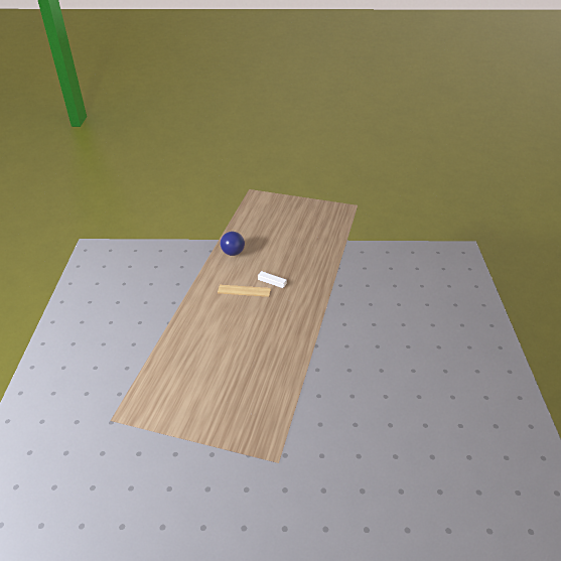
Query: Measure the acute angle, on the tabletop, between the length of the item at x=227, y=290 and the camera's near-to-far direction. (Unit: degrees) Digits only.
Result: 84
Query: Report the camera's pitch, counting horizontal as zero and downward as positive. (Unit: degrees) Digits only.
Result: 41
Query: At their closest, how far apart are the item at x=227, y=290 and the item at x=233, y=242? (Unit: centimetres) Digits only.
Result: 7.8
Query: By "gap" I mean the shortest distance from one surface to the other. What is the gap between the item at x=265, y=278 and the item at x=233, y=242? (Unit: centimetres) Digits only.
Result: 6.7
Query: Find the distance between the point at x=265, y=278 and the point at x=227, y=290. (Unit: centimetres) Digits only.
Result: 7.6
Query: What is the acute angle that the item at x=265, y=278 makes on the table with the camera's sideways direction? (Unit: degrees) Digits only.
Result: 27
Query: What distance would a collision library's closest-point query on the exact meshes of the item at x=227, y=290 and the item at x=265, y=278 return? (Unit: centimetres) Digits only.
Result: 1.3
